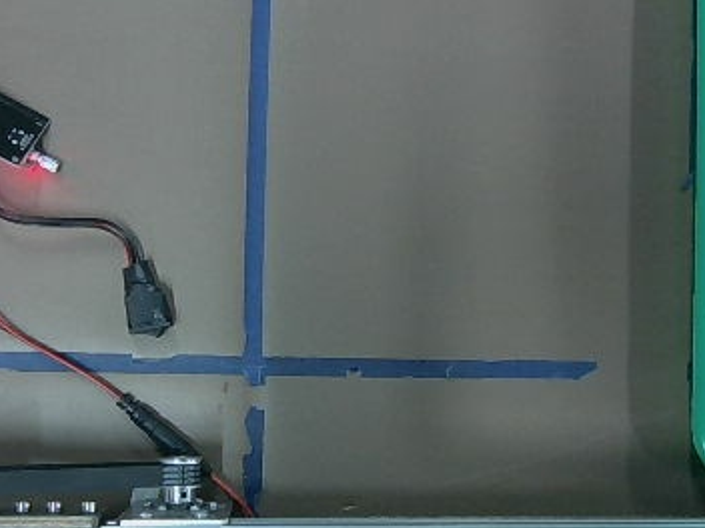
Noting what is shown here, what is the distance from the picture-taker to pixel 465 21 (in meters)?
0.516

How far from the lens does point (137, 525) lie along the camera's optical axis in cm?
40.4

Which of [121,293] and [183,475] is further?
[121,293]

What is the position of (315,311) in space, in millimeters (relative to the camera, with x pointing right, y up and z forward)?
(-20, -25, 492)

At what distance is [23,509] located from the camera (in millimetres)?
406

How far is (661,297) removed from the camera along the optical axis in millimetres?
512

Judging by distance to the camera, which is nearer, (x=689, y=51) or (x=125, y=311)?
(x=125, y=311)

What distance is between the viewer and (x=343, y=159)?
0.502 m

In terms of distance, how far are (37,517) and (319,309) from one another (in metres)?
0.175

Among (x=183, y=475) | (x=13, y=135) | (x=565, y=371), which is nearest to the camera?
(x=183, y=475)

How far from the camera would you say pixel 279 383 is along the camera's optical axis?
48.6 centimetres

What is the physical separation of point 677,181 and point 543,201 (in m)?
0.078

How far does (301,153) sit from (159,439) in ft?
0.550

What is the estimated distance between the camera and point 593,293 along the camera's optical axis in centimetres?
50.8

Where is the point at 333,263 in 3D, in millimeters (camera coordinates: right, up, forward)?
(-10, 0, 496)

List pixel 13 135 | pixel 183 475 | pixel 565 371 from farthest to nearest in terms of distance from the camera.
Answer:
pixel 565 371, pixel 13 135, pixel 183 475

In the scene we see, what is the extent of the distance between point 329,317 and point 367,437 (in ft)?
0.220

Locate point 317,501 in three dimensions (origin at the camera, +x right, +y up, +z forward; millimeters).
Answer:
(-18, -125, 481)

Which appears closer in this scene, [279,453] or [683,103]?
[279,453]

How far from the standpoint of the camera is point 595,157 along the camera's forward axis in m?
0.516

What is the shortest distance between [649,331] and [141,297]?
274 mm

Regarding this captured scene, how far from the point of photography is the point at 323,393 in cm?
48.8

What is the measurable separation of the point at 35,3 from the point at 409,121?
0.205 m
